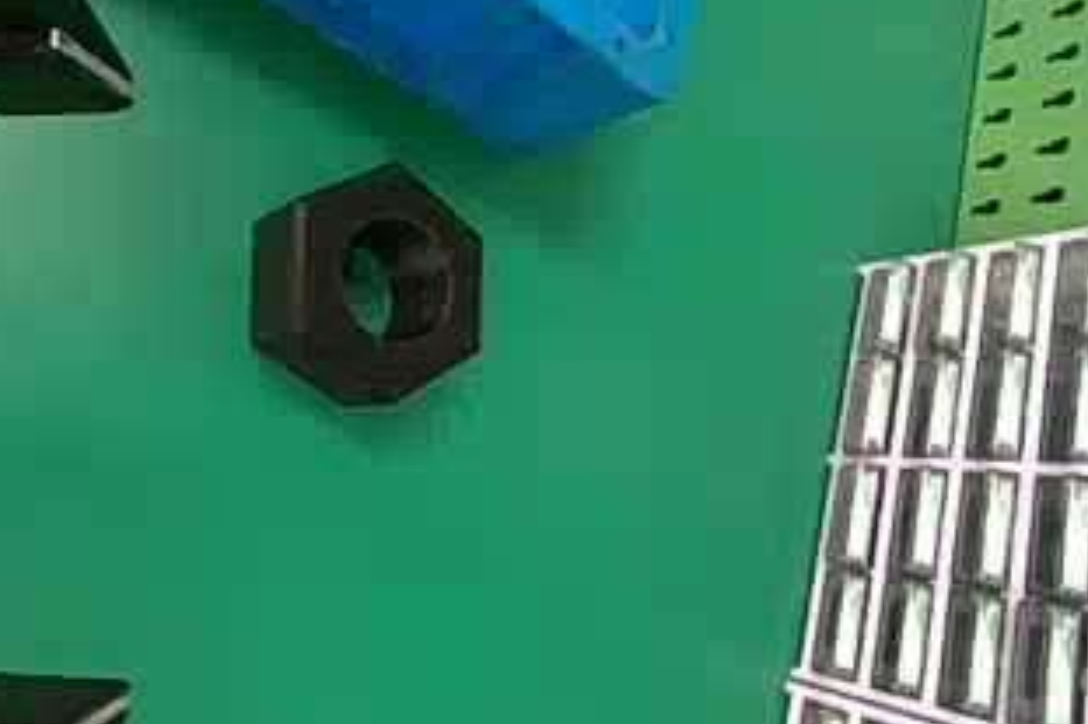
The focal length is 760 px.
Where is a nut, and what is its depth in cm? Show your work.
Pixel: (320, 299)
Opposite edges: (365, 173), (365, 403)
Size in the image = 403 - 173 = 230 px
Actual size ≈ 9.0 cm
Depth = focal length * actual size / size in the image = 760 * 9.0 / 230 = 29.7 cm
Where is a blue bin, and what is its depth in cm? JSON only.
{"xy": [526, 75], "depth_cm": 32.2}
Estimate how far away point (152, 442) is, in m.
0.29
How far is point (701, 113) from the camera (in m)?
0.50
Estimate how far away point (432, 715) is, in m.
0.36
